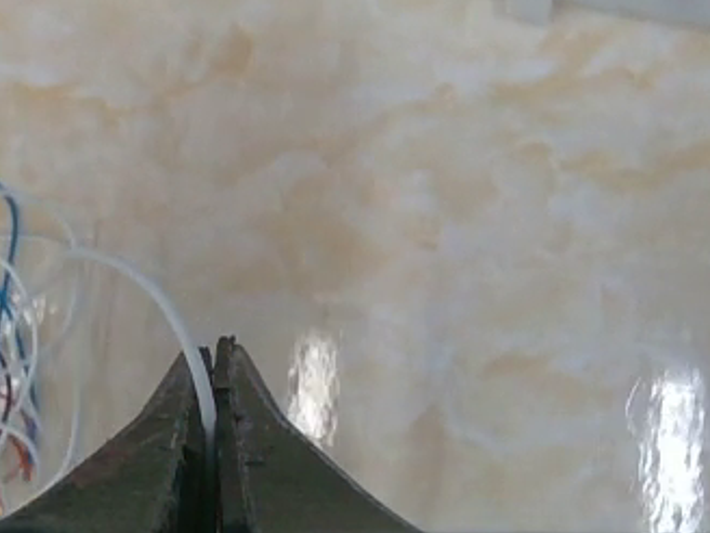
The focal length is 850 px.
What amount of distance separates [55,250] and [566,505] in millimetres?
197

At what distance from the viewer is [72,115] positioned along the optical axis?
1.030 feet

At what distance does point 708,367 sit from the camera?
276 millimetres

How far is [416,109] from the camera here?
29.7 cm

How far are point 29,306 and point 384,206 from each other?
5.38 inches

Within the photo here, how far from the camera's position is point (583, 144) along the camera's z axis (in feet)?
0.95

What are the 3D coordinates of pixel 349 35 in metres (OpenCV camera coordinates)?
(-0.002, -0.082, 0.304)

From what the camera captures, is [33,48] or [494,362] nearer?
[494,362]

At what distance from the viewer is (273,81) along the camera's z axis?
30.5 centimetres

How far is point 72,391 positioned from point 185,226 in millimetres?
73

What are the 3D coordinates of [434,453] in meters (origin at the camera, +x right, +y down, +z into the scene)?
(0.025, 0.060, 0.282)

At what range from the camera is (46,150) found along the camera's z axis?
1.028 ft

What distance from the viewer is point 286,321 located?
0.29 metres

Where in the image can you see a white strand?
[130, 271]

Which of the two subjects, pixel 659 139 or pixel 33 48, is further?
pixel 33 48

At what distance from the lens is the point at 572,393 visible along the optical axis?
0.28 m

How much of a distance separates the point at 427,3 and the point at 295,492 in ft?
0.81

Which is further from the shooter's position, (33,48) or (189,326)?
(33,48)
